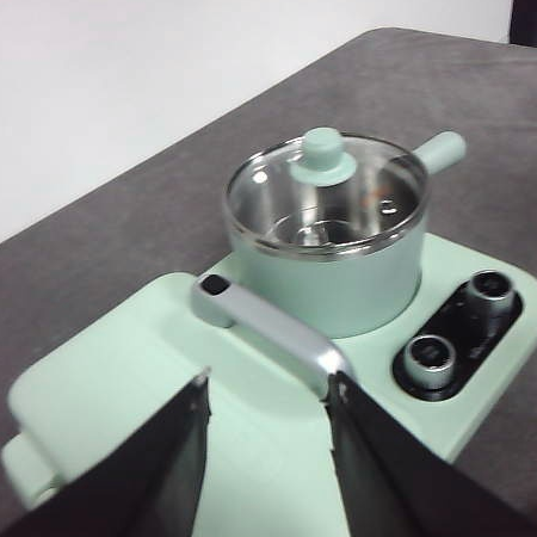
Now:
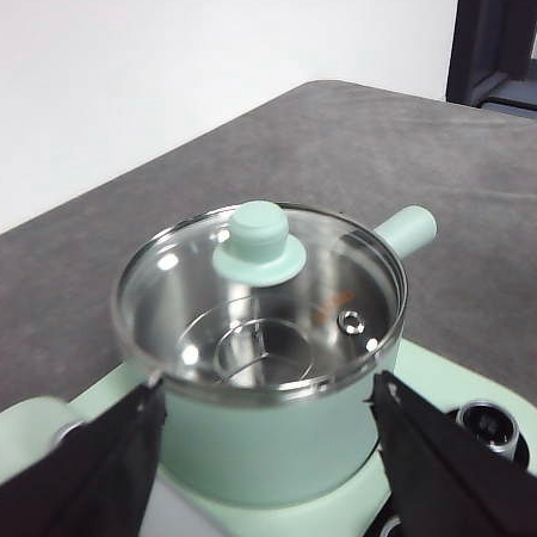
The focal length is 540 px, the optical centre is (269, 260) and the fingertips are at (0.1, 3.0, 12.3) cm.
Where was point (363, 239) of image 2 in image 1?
[398, 154]
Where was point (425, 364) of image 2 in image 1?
[449, 250]
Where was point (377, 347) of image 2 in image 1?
[404, 223]
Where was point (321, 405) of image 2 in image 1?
[365, 259]
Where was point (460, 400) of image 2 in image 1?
[475, 273]
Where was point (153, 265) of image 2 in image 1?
[250, 178]
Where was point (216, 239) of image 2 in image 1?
[292, 160]
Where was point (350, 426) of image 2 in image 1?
[386, 280]
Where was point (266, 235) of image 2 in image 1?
[327, 150]
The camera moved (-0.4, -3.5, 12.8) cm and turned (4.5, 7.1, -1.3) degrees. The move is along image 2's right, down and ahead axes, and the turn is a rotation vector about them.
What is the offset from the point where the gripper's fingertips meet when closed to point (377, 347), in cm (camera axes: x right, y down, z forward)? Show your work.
Match in image 1: (404, 223)
Lens distortion: small
Corrected for the turn = (404, 223) rotated by (-4.5, -7.1, 1.3) degrees = (335, 268)
Parallax in y = 268 − 347 = -79 px
Pixels from centre = 268 − 260 = 8 px
Depth = (focal length × move down − pixels from centre × move ahead) / parallax = (540 × (-3.5) − 8 × 12.8) / (-79) = (-1890 − 102.4) / (-79) = -1992.4 / (-79) = 25.2 cm
Right of the camera = (x − centre x) × depth / focal length = (377 − 269) × 25.2 / 540 = 5.0 cm
Down from the camera = (y − centre y) × depth / focal length = (347 − 260) × 25.2 / 540 = 4.1 cm
Offset = (right, down, depth) − fingertips = (5.0, 4.1, 25.2) − (0.1, 3.0, 12.3) = (4.9, 1.1, 12.9) cm
Between the fingers? no
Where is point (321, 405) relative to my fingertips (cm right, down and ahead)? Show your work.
Match in image 1: (365, 259)
Lens distortion: small
Corrected for the turn = (365, 259) rotated by (-4.5, -7.1, 1.3) degrees = (297, 303)
Parallax in y = 303 − 405 = -102 px
Pixels from centre = 303 − 260 = 43 px
Depth = (focal length × move down − pixels from centre × move ahead) / parallax = (540 × (-3.5) − 43 × 12.8) / (-102) = (-1890 − 550.4) / (-102) = -2440.4 / (-102) = 23.9 cm
Right of the camera = (x − centre x) × depth / focal length = (321 − 269) × 23.9 / 540 = 2.3 cm
Down from the camera = (y − centre y) × depth / focal length = (405 − 260) × 23.9 / 540 = 6.4 cm
Offset = (right, down, depth) − fingertips = (2.3, 6.4, 23.9) − (0.1, 3.0, 12.3) = (2.2, 3.4, 11.6) cm
Between the fingers? no
